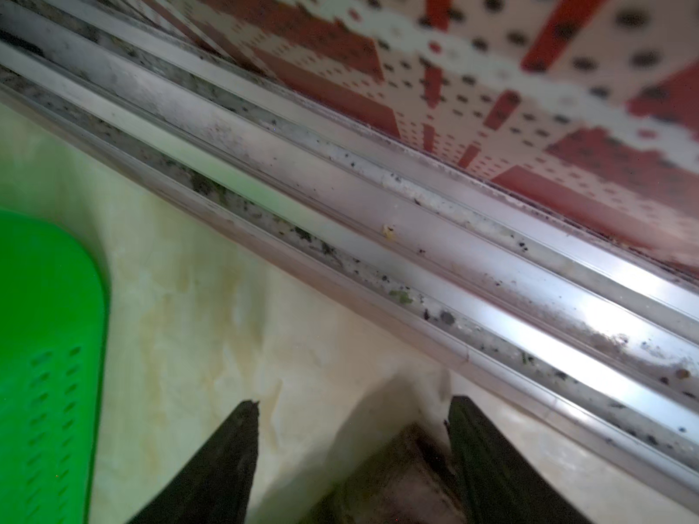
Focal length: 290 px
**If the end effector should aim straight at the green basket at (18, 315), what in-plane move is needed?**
left: 4.1 inches, up: 1.3 inches

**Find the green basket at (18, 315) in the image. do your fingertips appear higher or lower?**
lower

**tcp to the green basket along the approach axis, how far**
approximately 0.4 inches

